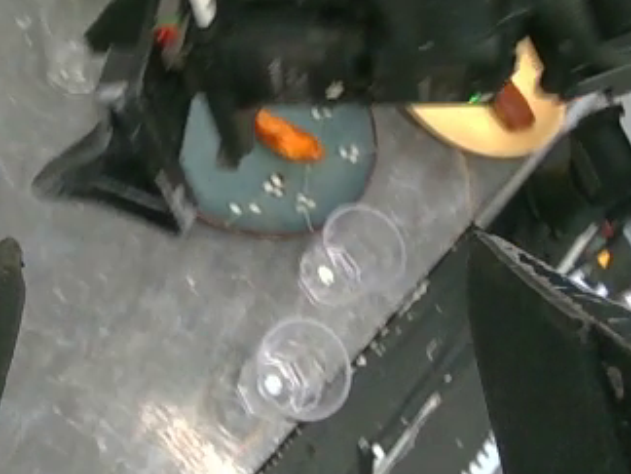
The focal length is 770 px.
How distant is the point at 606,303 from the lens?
0.108m

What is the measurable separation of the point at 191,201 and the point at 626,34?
0.598ft

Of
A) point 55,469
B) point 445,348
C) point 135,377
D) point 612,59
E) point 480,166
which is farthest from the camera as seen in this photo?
point 480,166

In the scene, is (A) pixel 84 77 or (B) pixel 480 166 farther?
(B) pixel 480 166

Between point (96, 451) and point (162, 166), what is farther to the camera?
point (96, 451)

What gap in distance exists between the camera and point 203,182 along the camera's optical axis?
59.2 centimetres

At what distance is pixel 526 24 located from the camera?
0.276 meters

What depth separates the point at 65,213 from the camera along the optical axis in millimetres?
542

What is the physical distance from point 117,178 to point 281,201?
0.972 ft

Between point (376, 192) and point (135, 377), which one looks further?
point (376, 192)

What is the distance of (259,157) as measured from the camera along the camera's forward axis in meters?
0.620

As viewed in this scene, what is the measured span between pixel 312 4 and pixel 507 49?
76mm

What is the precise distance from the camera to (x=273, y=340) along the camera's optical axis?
0.573 meters

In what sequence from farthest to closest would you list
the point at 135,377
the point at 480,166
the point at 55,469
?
the point at 480,166
the point at 135,377
the point at 55,469

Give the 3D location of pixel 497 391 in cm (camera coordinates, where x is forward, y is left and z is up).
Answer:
(13.4, -3.0, -2.5)

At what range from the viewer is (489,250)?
136 mm

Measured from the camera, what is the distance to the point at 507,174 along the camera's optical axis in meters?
0.723

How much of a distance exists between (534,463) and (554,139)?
674mm

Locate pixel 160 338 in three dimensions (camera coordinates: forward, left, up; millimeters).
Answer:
(539, 109, -70)

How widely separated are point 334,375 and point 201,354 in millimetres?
101

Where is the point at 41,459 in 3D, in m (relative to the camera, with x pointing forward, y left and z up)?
(0.482, 0.172, -0.139)

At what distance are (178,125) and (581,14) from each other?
0.499ft

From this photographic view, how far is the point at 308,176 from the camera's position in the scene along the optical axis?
0.633 meters
